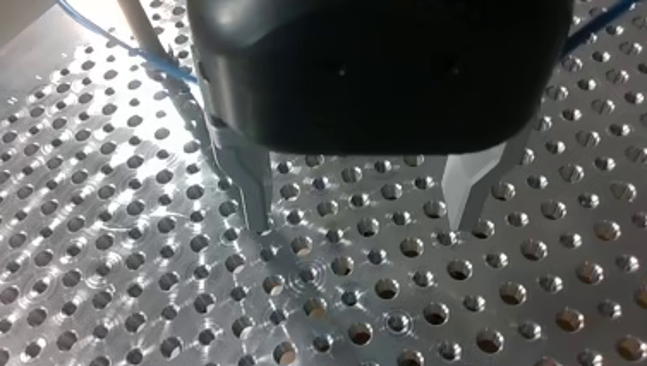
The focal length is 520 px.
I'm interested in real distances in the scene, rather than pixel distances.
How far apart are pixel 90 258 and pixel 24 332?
0.038 metres

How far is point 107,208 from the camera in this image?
0.794 ft

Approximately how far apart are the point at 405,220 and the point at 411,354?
0.055 m

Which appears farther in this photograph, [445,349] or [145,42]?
[145,42]

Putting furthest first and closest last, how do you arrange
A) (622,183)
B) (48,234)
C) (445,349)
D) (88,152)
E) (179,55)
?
(179,55), (88,152), (48,234), (622,183), (445,349)

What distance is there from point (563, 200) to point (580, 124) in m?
0.041

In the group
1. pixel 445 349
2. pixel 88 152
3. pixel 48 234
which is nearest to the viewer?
pixel 445 349

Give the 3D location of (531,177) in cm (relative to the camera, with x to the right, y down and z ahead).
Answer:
(8.5, -0.2, 21.6)

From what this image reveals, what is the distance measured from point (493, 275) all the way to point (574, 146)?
7.0 centimetres

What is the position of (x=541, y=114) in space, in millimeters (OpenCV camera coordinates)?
(96, -30, 233)

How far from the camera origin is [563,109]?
23.3 cm

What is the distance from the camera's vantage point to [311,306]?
199mm

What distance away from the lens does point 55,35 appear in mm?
331

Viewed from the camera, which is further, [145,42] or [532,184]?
[145,42]

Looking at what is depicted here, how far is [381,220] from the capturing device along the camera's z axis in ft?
0.703

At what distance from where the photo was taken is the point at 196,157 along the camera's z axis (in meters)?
0.252

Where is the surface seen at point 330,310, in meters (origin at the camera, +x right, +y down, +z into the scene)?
(0.003, 0.048, 0.196)

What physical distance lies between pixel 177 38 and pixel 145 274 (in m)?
0.153

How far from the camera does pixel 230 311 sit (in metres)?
0.202

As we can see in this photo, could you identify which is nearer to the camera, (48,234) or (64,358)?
(64,358)

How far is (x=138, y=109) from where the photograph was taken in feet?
0.915

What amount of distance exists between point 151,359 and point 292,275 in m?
0.062

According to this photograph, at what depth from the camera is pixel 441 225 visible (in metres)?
0.208
